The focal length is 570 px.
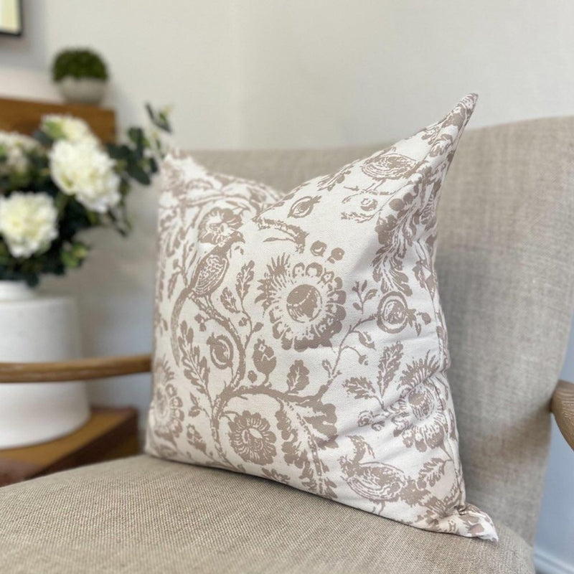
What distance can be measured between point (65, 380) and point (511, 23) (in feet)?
2.92

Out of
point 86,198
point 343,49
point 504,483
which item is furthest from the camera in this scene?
point 343,49

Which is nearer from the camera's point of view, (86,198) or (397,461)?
(397,461)

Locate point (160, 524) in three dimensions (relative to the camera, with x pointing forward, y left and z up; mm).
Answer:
(540, 120, -226)

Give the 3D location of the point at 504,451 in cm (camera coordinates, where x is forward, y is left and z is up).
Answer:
(67, -26, -19)

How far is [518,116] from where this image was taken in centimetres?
91

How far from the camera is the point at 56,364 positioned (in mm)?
870

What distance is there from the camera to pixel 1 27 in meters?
1.19

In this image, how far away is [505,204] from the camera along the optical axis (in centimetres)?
70

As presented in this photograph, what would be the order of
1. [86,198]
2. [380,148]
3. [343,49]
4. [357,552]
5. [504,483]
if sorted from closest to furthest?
[357,552]
[504,483]
[380,148]
[86,198]
[343,49]

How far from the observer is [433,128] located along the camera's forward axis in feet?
1.87

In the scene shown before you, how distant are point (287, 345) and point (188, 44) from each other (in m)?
1.17

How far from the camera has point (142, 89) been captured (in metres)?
1.42

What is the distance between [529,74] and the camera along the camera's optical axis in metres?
0.88

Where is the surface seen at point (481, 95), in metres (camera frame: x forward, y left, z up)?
(0.95, -0.33, 0.32)

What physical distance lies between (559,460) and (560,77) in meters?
0.59

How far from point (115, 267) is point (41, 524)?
37.0 inches

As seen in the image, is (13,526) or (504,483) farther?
(504,483)

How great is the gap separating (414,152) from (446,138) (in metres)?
0.03

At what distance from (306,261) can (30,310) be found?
0.67 m

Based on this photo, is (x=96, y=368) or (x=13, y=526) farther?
(x=96, y=368)

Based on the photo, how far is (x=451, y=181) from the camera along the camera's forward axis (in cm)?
76

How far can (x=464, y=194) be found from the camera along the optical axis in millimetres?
742
